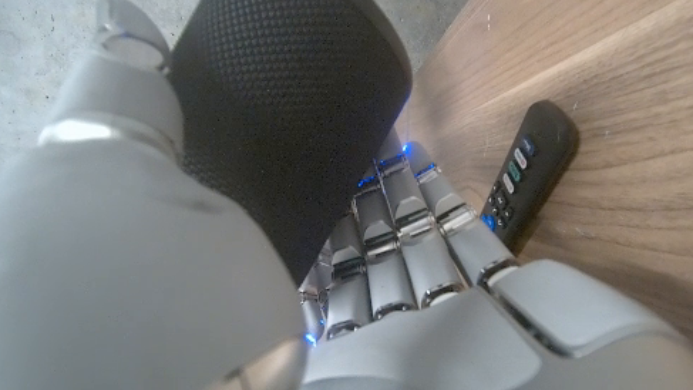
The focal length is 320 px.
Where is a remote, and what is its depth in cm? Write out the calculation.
Pixel: (541, 151)
Edge pixels: (506, 162), (552, 187)
Size in pixels = √((552 − 506)² + (187 − 162)²) = 52 px
Real size ≈ 3.4 cm
Depth = focal length × real size ÷ size in pixels = 320 × 3.4 ÷ 52 = 20.9 cm
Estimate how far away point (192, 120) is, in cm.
8.3
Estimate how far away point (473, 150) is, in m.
0.327
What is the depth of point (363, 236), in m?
0.111
